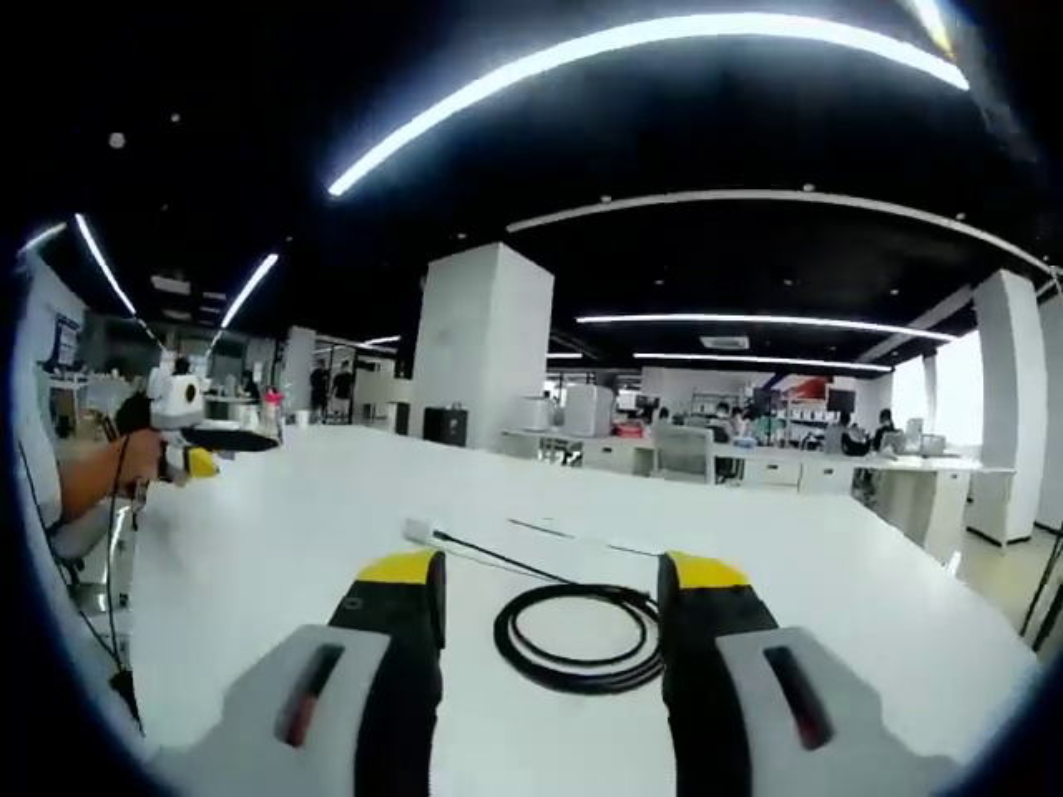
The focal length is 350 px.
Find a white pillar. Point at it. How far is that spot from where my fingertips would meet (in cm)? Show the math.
Where the fingertips would meet: at (579, 549), depth ≈ 12.8 cm
White pillar: at (489, 298), depth ≈ 327.4 cm
Ahead = object depth - fingertip depth = 327.4 - 12.8 = 314.6 cm
Right of the fingertips ≈ -60.8 cm
Down from the fingertips ≈ -110.6 cm
Distance = √(ahead² + right² + down²) = √(314.6² + (-60.8)² + (-110.6)²) = 339.0 cm
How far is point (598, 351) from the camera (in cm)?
547.7
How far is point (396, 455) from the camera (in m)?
1.134
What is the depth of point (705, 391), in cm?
533.6
